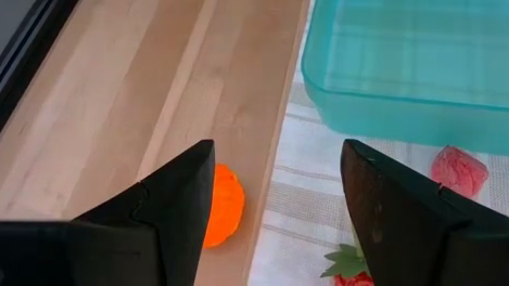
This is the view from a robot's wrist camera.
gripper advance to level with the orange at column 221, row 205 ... 72 mm
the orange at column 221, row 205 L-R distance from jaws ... Left 26 mm
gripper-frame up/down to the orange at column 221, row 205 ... Down 74 mm
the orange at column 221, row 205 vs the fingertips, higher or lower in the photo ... Lower
